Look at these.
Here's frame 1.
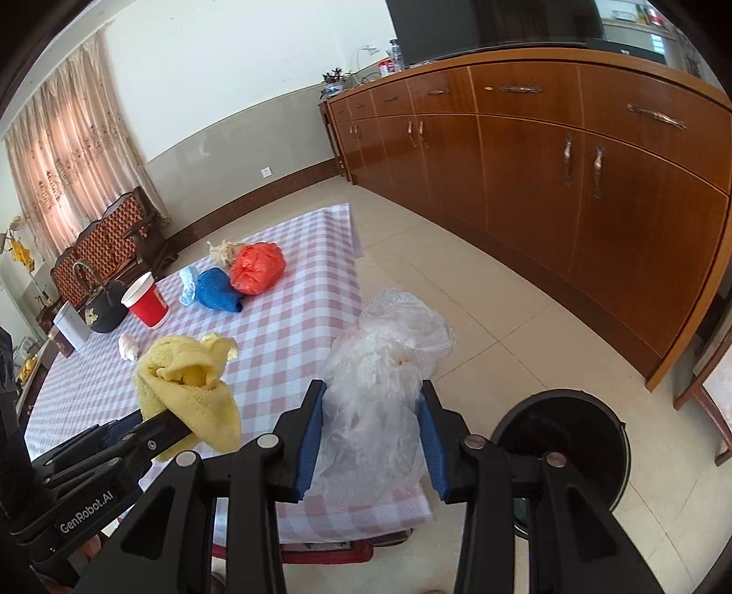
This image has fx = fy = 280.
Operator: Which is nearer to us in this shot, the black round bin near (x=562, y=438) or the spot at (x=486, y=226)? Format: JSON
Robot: {"value": "black round bin near (x=562, y=438)"}
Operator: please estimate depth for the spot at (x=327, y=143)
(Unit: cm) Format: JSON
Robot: {"value_cm": 228.1}
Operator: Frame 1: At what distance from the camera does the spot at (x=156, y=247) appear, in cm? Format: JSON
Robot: {"value_cm": 185.6}
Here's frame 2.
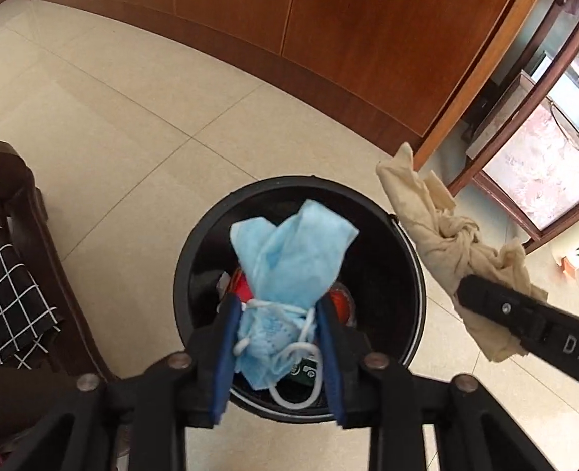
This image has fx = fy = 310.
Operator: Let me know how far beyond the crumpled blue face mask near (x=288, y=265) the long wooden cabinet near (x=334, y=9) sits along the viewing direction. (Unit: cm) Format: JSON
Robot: {"value_cm": 37.0}
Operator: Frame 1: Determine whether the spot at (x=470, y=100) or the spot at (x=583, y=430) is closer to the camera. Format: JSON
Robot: {"value": "spot at (x=583, y=430)"}
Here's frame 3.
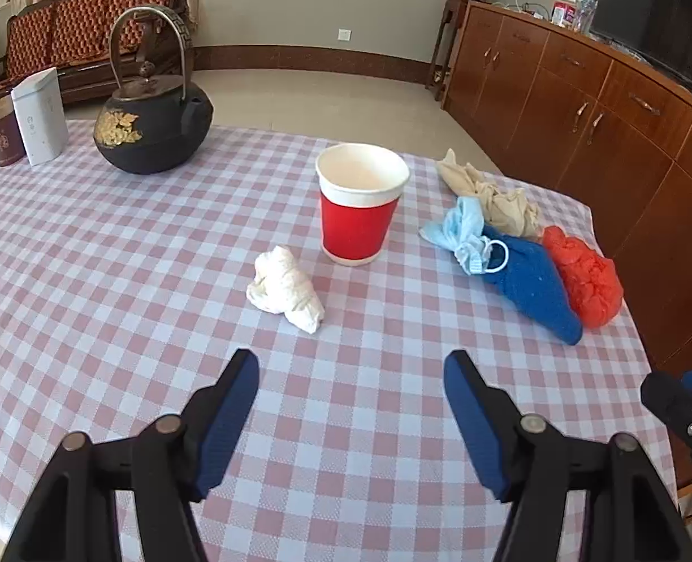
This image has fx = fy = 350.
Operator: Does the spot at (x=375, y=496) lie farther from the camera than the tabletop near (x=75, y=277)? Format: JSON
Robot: {"value": false}
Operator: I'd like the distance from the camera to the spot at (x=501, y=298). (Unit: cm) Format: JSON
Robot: {"value_cm": 27.6}
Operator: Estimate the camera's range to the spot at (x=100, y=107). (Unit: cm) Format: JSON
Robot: {"value_cm": 149.2}
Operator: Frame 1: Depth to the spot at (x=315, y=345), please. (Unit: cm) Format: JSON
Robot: {"value_cm": 25.2}
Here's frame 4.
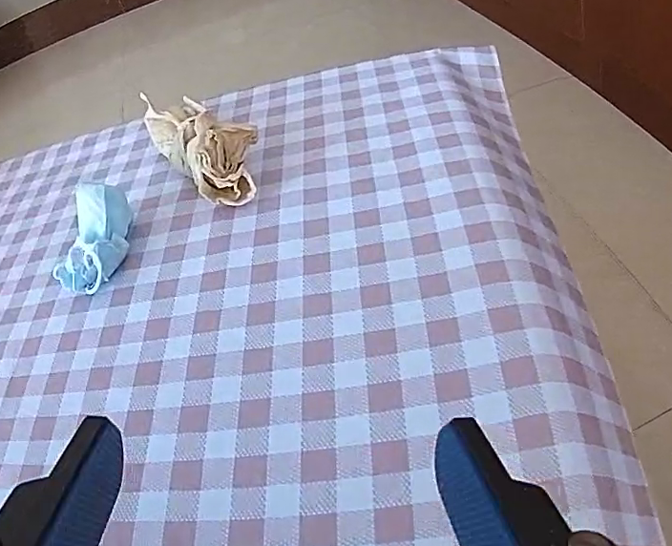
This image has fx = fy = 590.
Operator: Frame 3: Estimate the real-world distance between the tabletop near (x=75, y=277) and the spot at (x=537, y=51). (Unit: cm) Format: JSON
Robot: {"value_cm": 161.4}
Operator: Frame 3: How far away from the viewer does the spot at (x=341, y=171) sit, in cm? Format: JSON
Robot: {"value_cm": 24.9}
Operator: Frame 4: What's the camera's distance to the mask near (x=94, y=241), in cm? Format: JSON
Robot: {"value_cm": 32.5}
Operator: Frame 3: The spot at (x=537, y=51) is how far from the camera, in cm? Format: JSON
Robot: {"value_cm": 103.6}
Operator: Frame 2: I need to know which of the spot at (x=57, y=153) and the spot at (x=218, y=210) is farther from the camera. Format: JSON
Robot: {"value": "spot at (x=57, y=153)"}
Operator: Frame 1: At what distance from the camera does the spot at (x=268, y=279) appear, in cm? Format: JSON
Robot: {"value_cm": 33.4}
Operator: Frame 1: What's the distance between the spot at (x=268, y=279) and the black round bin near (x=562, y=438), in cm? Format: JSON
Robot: {"value_cm": 55.4}
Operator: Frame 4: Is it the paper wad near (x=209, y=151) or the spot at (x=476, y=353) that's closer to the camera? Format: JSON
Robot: {"value": "spot at (x=476, y=353)"}
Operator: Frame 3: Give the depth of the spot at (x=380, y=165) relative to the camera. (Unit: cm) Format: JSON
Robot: {"value_cm": 25.5}
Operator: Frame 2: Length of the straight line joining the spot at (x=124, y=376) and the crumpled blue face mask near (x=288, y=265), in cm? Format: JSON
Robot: {"value_cm": 44.6}
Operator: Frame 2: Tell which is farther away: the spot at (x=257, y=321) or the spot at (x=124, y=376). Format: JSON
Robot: {"value": "spot at (x=124, y=376)"}
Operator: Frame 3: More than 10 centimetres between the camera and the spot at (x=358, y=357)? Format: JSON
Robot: {"value": true}
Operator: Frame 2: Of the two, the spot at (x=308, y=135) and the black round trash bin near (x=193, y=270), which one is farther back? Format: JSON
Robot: {"value": "spot at (x=308, y=135)"}
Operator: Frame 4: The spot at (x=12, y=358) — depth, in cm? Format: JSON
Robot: {"value_cm": 30.8}
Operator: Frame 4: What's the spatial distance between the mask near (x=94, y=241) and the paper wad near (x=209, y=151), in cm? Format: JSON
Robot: {"value_cm": 8.7}
